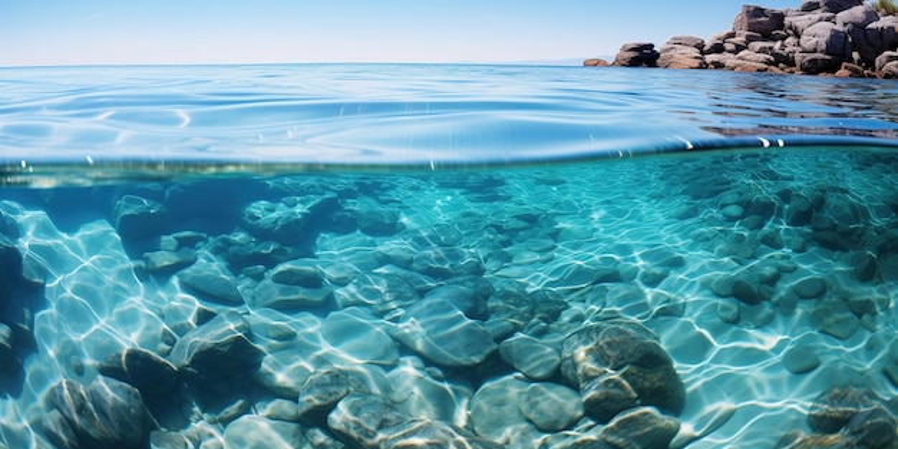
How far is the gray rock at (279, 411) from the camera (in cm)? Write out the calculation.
Edges: (259, 413), (299, 417)
True size ≈ 34.0 cm
Apparent size = sqrt((299 - 259)^2 + (417 - 413)^2) = 40 px
Focal length ≈ 490 px
Depth = focal length * true size / apparent size = 490 * 34.0 / 40 = 416.5 cm
